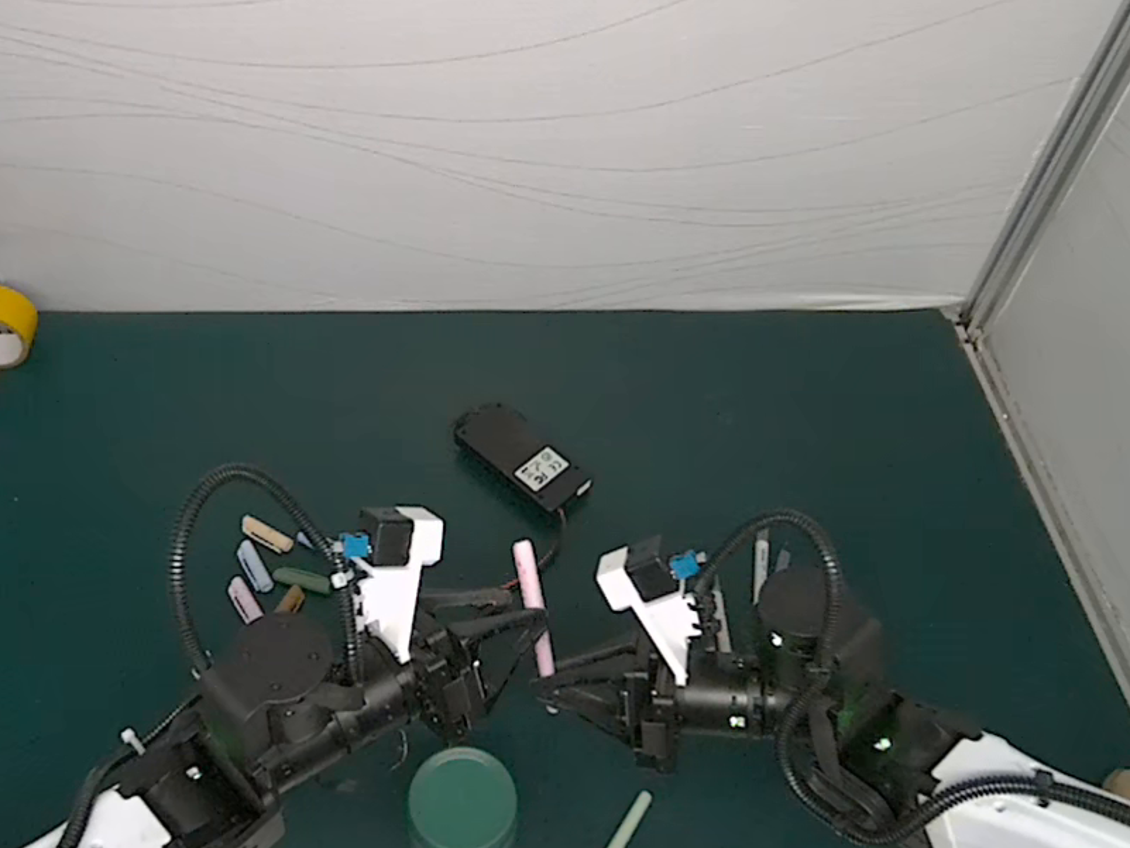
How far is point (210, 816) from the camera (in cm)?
58.3
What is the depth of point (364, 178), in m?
1.12
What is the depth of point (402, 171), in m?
1.12
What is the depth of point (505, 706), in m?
0.67
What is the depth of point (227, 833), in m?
0.58
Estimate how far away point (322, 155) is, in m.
1.10
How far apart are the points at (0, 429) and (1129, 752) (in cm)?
117.8
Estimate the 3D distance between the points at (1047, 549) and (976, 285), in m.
0.35
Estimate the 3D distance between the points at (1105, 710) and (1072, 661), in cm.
4.9
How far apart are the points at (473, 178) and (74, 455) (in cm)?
53.2
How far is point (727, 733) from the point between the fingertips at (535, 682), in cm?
13.6
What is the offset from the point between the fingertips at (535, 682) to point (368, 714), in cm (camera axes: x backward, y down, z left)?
10.0, -0.6, 11.1
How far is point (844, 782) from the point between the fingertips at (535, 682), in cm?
21.4
